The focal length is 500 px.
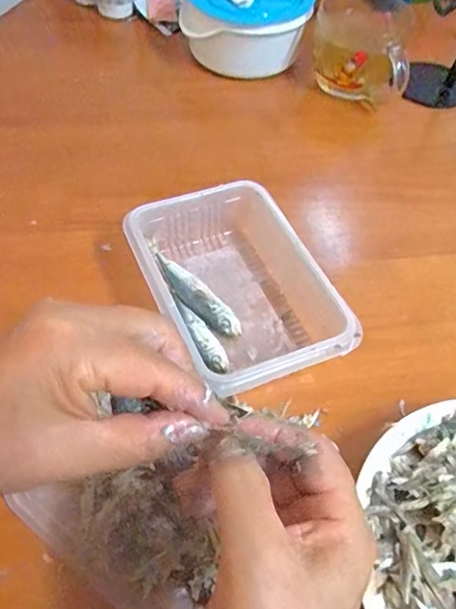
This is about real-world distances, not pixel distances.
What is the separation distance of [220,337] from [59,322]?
0.716 feet

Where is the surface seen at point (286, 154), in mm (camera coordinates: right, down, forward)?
(62, -162, 555)

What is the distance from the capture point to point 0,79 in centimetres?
59.5

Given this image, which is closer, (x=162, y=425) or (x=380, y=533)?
(x=162, y=425)

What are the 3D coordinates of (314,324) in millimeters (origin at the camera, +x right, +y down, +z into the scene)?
(68, 17, 401)

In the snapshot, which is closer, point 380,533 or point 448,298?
point 380,533

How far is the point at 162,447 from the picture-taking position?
0.687ft

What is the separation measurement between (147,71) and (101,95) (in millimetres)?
77

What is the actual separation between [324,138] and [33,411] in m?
0.488

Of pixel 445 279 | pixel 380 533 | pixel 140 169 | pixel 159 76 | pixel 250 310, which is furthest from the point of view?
pixel 159 76

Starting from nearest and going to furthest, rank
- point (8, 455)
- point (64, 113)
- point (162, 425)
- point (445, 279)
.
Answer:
point (8, 455)
point (162, 425)
point (445, 279)
point (64, 113)

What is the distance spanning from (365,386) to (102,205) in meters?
0.295

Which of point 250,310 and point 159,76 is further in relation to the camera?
point 159,76

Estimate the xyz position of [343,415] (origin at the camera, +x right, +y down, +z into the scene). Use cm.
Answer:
(8.6, 8.4, 37.2)

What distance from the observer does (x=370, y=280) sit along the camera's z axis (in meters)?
0.454

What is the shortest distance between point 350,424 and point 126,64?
0.533 m

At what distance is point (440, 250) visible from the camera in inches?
19.19

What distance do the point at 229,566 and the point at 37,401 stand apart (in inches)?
3.76

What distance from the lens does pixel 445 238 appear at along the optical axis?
497mm

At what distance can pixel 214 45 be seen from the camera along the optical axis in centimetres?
61.7

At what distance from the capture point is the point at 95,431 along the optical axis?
20.0 centimetres

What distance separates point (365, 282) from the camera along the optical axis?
452 mm

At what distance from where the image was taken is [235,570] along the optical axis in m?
0.177
